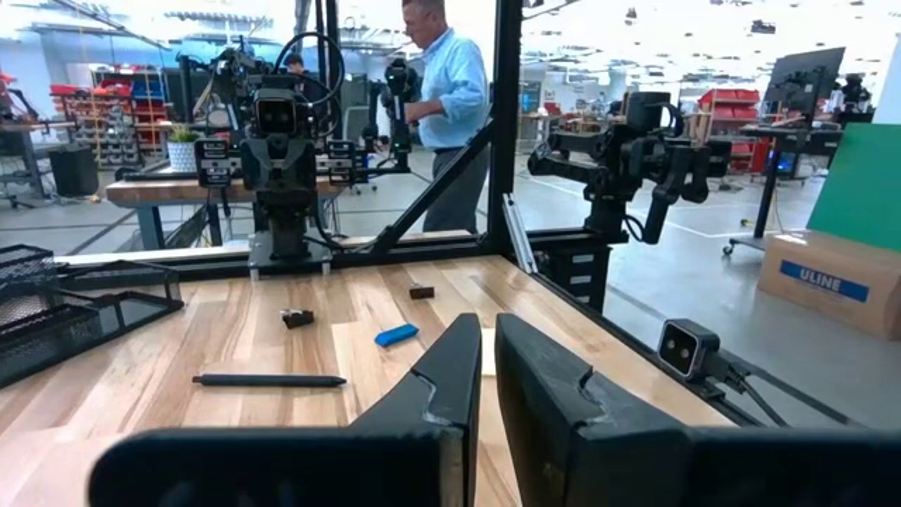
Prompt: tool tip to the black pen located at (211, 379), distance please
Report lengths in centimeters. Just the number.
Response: 41.3

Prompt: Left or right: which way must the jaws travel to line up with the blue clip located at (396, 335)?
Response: left

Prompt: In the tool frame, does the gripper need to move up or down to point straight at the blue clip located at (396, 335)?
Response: down

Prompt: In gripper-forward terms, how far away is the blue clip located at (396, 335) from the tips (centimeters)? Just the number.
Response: 35.9

